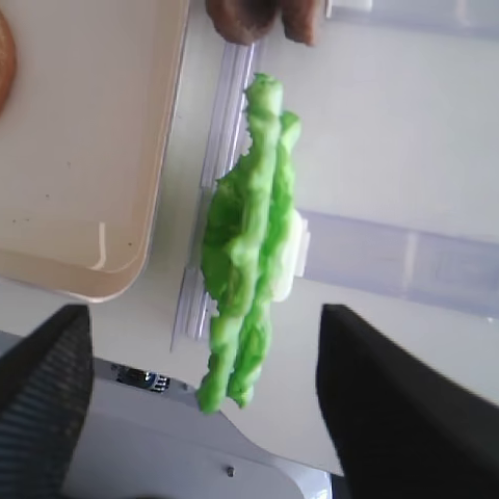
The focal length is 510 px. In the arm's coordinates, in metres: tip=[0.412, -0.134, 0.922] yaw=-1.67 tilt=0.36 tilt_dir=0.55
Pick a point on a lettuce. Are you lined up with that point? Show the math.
Lettuce: pixel (251, 261)
Where the gripper would land: (218, 317)
Offset right in the picture ≈ 0.009 m
Offset up in the picture ≈ 0.016 m
Picture right, in the arm's axes = (cos(yaw), sin(yaw)) = (cos(-1.67), sin(-1.67)) = (-0.099, -0.995)
Picture up, in the arm's axes = (-sin(yaw), cos(yaw)) = (0.995, -0.099)
Move = offset right × picture right + offset up × picture up = 0.009 × (-0.099, -0.995) + 0.016 × (0.995, -0.099) = (0.015, -0.011) m
Goal = tip + move = (0.412, -0.134) + (0.015, -0.011) = (0.427, -0.145) m
Distance to move = √(0.015² + (-0.011)²) = 0.019 m
Lined up (within 0.02 m)? 0.019 < 0.02, so yes
